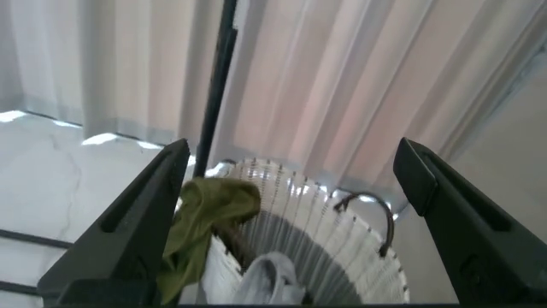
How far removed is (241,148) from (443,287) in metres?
0.996

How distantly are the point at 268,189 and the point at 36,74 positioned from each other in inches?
48.59

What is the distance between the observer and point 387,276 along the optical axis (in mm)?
525

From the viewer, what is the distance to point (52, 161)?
3.668ft

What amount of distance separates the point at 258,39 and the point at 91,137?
2.920 ft

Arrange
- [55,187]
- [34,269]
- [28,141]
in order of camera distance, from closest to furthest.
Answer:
[34,269], [55,187], [28,141]

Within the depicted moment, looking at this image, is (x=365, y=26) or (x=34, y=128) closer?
(x=365, y=26)

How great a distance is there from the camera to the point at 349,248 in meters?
0.627

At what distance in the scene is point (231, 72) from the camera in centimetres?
111.7

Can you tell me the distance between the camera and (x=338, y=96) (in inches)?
47.70

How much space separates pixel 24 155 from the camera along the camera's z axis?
1.101 m

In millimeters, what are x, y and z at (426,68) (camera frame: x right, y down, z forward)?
(670, -368, 1182)

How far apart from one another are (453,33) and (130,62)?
1.355 metres

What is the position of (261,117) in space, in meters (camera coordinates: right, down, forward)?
(-0.042, -0.172, 1.304)

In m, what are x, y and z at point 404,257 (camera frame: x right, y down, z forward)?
(0.543, 0.421, 1.112)

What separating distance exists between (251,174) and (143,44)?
82.1 centimetres

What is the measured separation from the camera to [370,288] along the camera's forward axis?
0.571 meters

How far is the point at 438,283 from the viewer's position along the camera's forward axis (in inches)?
37.12

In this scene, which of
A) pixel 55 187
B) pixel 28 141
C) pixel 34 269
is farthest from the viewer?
pixel 28 141

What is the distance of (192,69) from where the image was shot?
1153 mm

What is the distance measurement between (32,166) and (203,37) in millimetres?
840

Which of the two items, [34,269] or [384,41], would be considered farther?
[384,41]

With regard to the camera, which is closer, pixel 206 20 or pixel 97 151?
pixel 206 20
